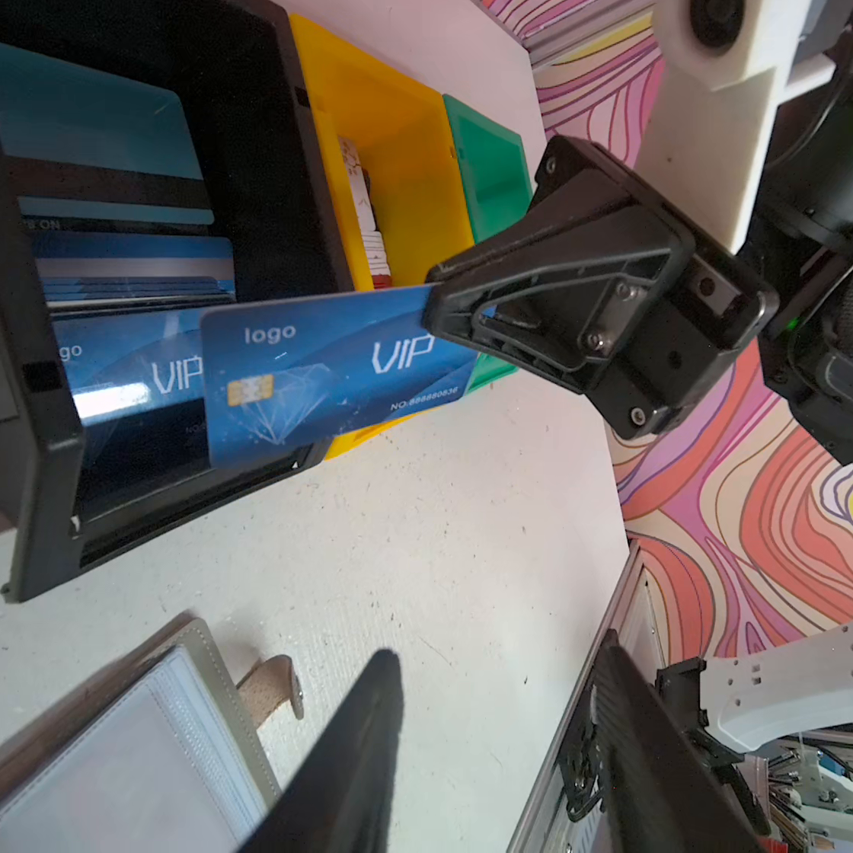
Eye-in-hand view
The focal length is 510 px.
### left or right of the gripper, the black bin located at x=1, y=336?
left

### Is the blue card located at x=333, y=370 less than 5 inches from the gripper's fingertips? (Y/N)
Y

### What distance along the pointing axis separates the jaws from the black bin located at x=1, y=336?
5.0 centimeters

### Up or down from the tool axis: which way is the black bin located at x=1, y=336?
up

